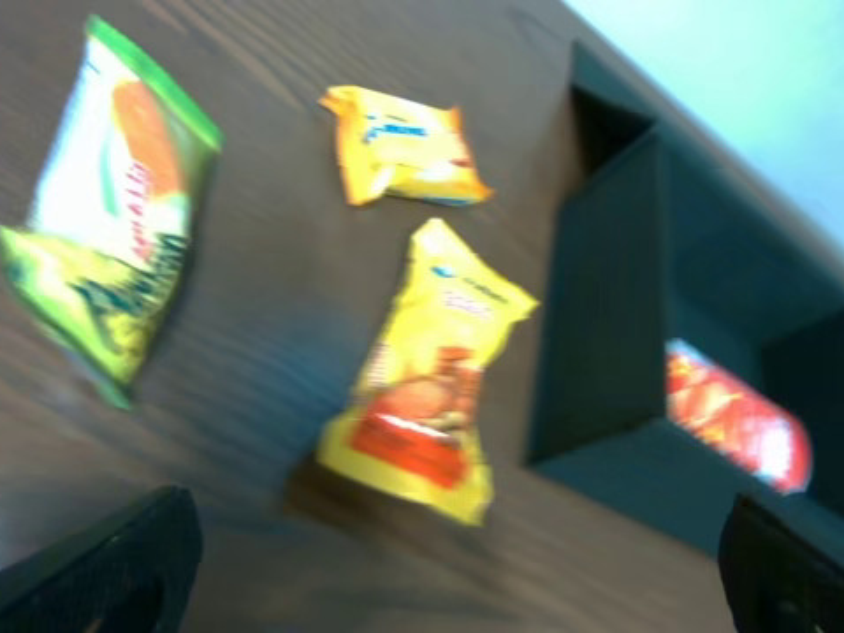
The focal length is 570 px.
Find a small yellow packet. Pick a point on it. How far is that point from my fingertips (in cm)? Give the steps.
Where the fingertips would meet: pixel (450, 518), depth ≈ 9.5 cm
Small yellow packet: pixel (400, 139), depth ≈ 27.3 cm
Forward = object depth − fingertip depth = 27.3 − 9.5 = 17.8 cm
Right of the fingertips ≈ -2.6 cm
Down from the fingertips ≈ -11.8 cm
Total distance = √(forward² + right² + down²) = √(17.8² + (-2.6)² + (-11.8)²) = 21.5 cm
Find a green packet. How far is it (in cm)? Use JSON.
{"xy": [94, 255], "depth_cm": 16.5}
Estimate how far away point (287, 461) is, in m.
0.200
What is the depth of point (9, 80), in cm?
20.3
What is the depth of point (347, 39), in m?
0.324
